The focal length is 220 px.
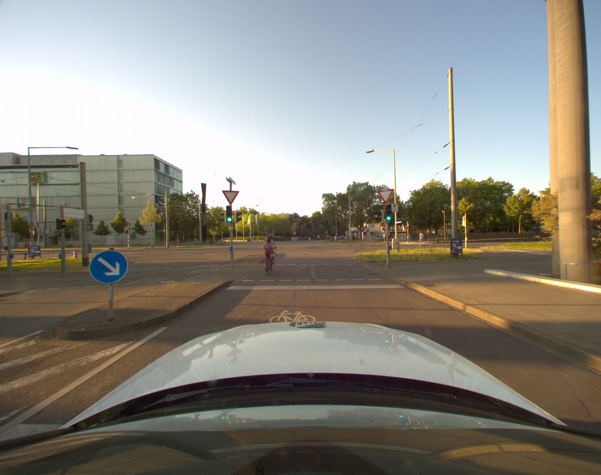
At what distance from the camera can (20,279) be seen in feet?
34.4

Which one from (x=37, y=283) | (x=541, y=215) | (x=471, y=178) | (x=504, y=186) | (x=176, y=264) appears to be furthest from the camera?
(x=471, y=178)

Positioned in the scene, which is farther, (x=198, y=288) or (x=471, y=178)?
(x=471, y=178)

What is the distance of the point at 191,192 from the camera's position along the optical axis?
69404mm

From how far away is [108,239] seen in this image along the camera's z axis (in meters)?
65.9

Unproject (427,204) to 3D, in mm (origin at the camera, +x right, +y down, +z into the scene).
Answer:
(30396, -7796, 55498)

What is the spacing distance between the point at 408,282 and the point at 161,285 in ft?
27.4

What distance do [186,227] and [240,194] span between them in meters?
55.9

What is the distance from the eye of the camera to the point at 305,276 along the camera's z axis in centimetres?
924

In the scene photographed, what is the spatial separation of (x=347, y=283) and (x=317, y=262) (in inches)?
241

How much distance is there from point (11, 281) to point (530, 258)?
1015 inches

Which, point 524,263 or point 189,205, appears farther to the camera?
point 189,205

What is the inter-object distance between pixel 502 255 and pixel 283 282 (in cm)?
1486

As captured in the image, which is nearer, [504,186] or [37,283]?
[37,283]

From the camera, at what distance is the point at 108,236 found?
216 feet

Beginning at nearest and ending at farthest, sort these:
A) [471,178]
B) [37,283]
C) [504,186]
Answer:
[37,283] < [504,186] < [471,178]

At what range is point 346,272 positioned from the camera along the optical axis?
10.2m

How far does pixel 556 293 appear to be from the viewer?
5193 millimetres

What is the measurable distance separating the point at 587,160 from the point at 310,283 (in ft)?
29.0

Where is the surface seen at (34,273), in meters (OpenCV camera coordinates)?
(-14.66, 2.00, 12.22)

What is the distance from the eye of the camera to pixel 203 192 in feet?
224

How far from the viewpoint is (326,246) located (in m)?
29.2

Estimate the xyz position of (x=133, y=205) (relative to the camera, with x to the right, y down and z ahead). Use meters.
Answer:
(-50.28, -9.01, 66.00)
